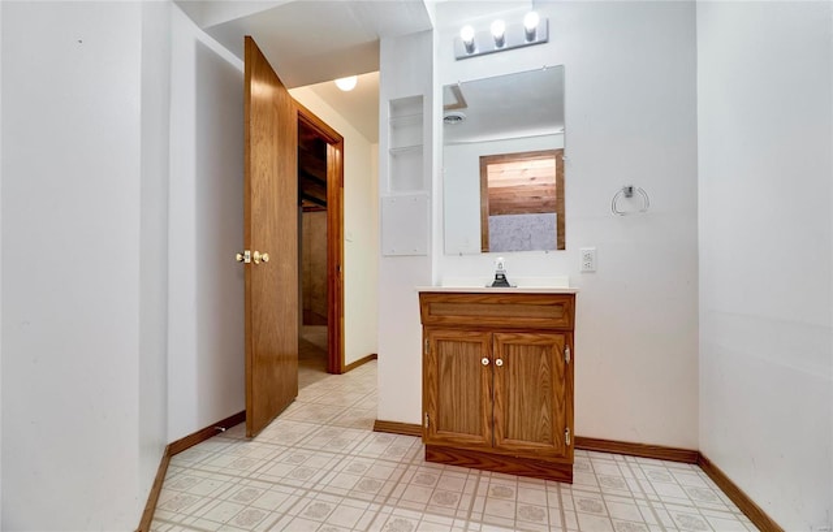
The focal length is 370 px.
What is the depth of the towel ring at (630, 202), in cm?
176.9
